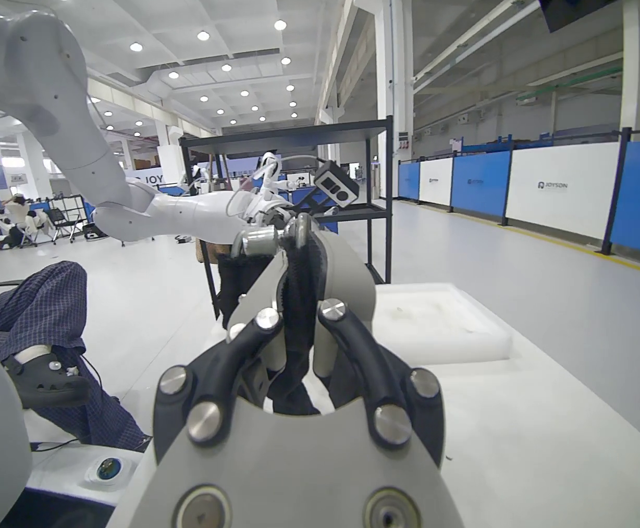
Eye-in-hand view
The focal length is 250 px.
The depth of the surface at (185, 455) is 2 inches.
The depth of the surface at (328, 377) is 4 inches.
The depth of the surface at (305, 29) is 166 inches.
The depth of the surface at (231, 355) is 3 inches.
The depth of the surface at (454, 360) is 16 inches.
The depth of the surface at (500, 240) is 123 inches.
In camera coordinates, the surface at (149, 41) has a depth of 149 inches.
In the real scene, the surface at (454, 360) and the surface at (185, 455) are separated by 18 inches, point to point.
